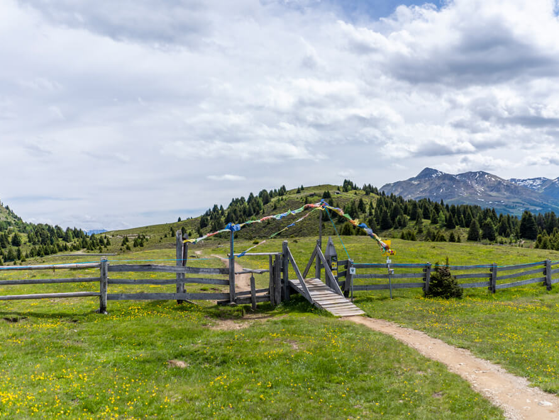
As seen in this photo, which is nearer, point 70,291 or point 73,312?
point 73,312

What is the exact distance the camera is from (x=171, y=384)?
9.78m

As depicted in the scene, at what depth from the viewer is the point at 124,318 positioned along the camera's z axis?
15282mm

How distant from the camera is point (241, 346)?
12.5m

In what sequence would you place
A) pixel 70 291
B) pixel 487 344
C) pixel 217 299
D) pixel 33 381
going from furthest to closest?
pixel 70 291
pixel 217 299
pixel 487 344
pixel 33 381

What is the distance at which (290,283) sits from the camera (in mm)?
20844

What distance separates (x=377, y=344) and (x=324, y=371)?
2.95 metres

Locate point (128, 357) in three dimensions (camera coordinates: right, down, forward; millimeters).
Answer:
(-4694, 4618, 11164)

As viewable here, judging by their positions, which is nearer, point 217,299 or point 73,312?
point 73,312

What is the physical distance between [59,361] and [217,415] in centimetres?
552

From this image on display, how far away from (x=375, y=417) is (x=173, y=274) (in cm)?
2738

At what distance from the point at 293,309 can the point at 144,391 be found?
10749 millimetres

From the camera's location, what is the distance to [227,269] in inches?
740

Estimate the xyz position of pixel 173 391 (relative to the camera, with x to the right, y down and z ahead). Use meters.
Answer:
(-2.77, 4.77, 9.38)

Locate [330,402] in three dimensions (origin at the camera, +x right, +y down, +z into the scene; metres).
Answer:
(1.31, 4.92, 9.06)

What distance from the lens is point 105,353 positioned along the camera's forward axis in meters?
11.5

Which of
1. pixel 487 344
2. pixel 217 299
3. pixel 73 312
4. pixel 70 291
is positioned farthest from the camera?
pixel 70 291

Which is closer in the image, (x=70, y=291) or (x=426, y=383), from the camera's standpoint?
(x=426, y=383)

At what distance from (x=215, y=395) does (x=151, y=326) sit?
20.0 feet

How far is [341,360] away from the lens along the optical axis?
37.2 feet

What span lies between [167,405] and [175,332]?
18.1 feet

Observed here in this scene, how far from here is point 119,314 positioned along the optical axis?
52.3 feet

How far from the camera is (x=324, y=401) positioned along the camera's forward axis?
9.07 meters
